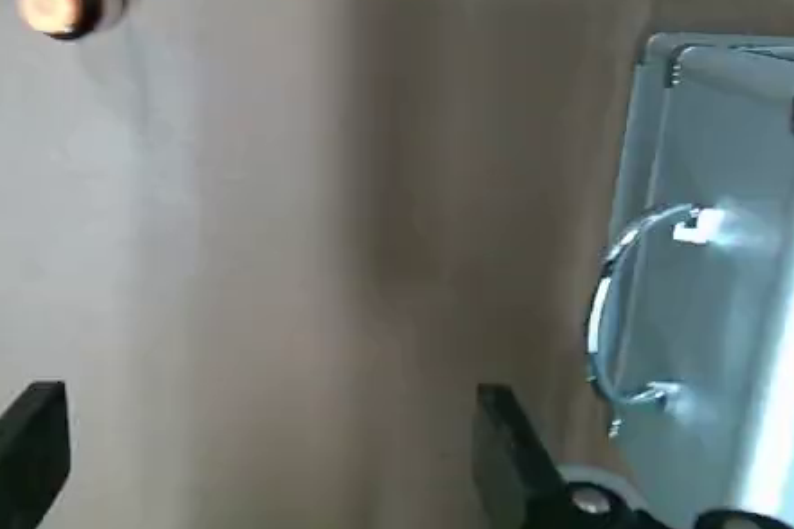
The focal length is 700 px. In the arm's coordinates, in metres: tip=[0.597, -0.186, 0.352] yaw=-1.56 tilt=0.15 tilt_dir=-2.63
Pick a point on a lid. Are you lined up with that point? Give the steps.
Lid: pixel (760, 270)
Spot straight below the gripper: (272, 113)
Gap right in the picture: about 0.206 m
Gap up in the picture: about -0.030 m
Picture right, in the arm's axes = (cos(yaw), sin(yaw)) = (cos(-1.56), sin(-1.56)) = (0.011, -1.000)
Picture up, in the arm's axes = (-sin(yaw), cos(yaw)) = (1.000, 0.011)
Move = gap right * picture right + gap up * picture up = 0.206 * (0.011, -1.000) + (-0.030) * (1.000, 0.011) = (-0.028, -0.206) m
Target = tip + move = (0.597, -0.186) + (-0.028, -0.206) = (0.569, -0.392) m
Distance to move = sqrt((-0.028)^2 + (-0.206)^2) = 0.208 m
Lined up (within 0.02 m)? 0.208 >= 0.02, so no
